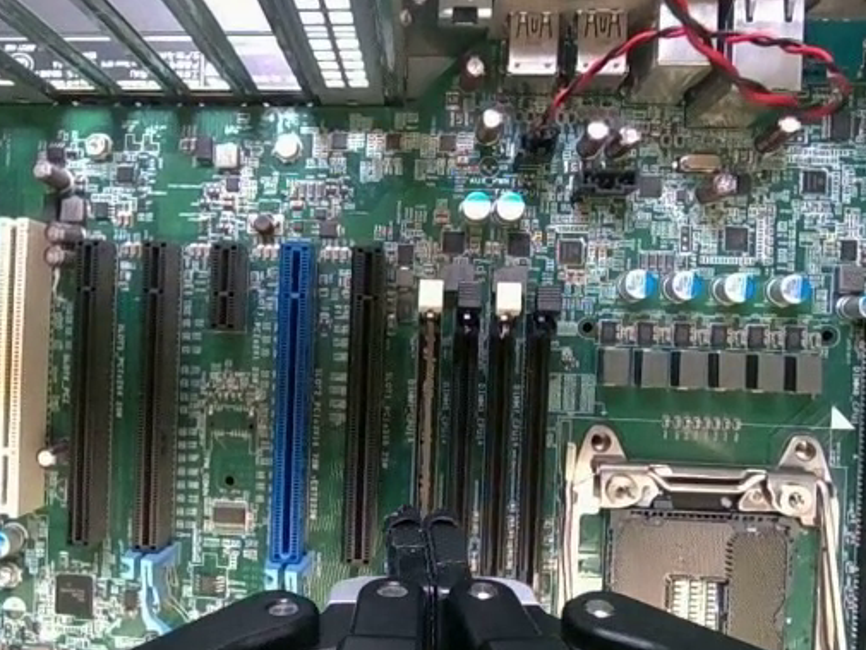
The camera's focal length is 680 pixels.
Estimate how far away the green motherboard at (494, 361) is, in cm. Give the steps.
True size ≈ 23.6 cm
Edges: (49, 381), (861, 346)
Apparent size = √((861 - 49)² + (381 - 346)²) = 813 px
Distance = focal length × true size / apparent size = 680 × 23.6 / 813 = 19.7 cm
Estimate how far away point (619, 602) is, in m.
0.106
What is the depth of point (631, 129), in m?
0.181
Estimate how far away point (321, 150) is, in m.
0.200
